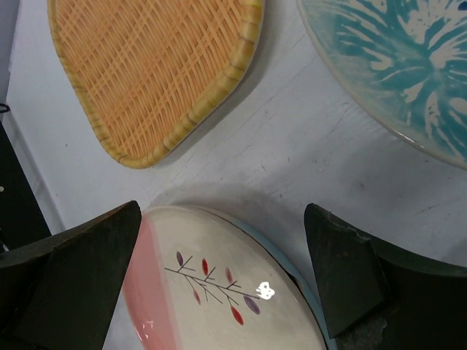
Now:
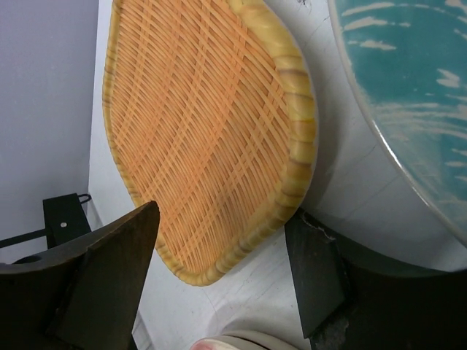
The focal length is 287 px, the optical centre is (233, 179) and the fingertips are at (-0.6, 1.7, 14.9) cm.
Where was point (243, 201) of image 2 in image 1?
[194, 84]
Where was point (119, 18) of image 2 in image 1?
out of view
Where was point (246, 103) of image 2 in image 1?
out of view
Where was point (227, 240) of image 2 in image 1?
[175, 120]
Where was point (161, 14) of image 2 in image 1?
out of view
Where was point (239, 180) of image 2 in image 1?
[192, 67]
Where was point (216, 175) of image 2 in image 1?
[170, 67]
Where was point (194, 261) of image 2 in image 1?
[139, 147]
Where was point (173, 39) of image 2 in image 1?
out of view
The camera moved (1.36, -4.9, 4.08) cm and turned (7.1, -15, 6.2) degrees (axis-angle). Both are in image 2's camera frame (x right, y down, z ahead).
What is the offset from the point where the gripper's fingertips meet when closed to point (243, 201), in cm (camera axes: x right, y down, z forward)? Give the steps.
Match in image 1: (194, 84)
Lens distortion: small
Without the rotation = (194, 84) rotated by (-7.1, 15, -6.2) degrees = (262, 123)
Parallax in y = 123 - 201 = -78 px
Pixels from centre = 123 - 179 = -56 px
Depth = (focal length * move down - pixels from centre * move ahead) / parallax = (287 * (-4.9) - (-56) * 4.08) / (-78) = (-1406.3 - (-228.48)) / (-78) = -1177.82 / (-78) = 15.1 cm
Right of the camera = (x - centre x) * depth / focal length = (243 - 233) * 15.1 / 287 = 0.5 cm
Down from the camera = (y - centre y) * depth / focal length = (201 - 179) * 15.1 / 287 = 1.2 cm
Offset = (right, down, depth) - fingertips = (0.5, 1.2, 15.1) - (-0.6, 1.7, 14.9) = (1.1, -0.5, 0.2) cm
Between the fingers? yes
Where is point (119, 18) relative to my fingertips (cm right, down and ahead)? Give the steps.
Match in image 1: out of view, so can't triangulate
Depth by eye: about 21.2 cm
Right of the camera: about -8.6 cm
Down from the camera: about -12.1 cm
Offset = (right, down, depth) - fingertips = (-8.6, -12.1, 21.2) - (-0.6, 1.7, 14.9) = (-8.0, -13.8, 6.3) cm
Between the fingers? no
